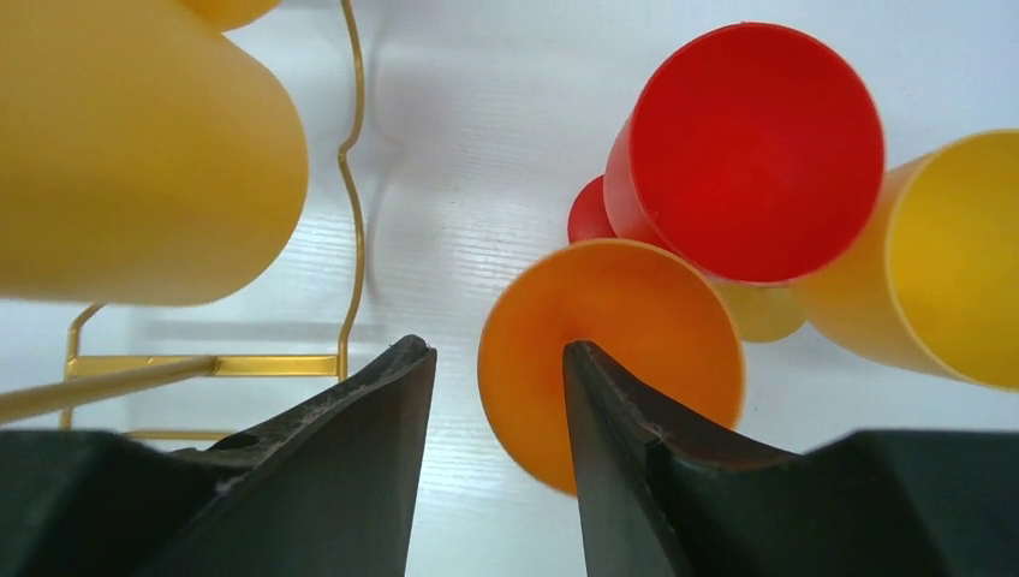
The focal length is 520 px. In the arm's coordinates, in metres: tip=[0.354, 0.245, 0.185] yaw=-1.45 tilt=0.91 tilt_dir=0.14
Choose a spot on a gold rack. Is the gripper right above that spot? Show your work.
Gold rack: at (154, 372)
Where the gripper would land: (498, 345)
Offset right in the image ~ -0.157 m
Offset up in the image ~ -0.019 m
Image right, in the arm's axes = (cos(yaw), sin(yaw)) = (cos(-1.45), sin(-1.45)) = (0.121, -0.993)
Image up, in the arm's axes = (-sin(yaw), cos(yaw)) = (0.993, 0.121)
Move = offset right * image right + offset up * image up = -0.157 * (0.121, -0.993) + (-0.019) * (0.993, 0.121) = (-0.038, 0.154) m
Target = tip + move = (0.354, 0.245) + (-0.038, 0.154) = (0.316, 0.399) m
Distance to move = sqrt((-0.038)**2 + 0.154**2) = 0.159 m
Lined up (within 0.02 m)? 0.159 >= 0.02, so no
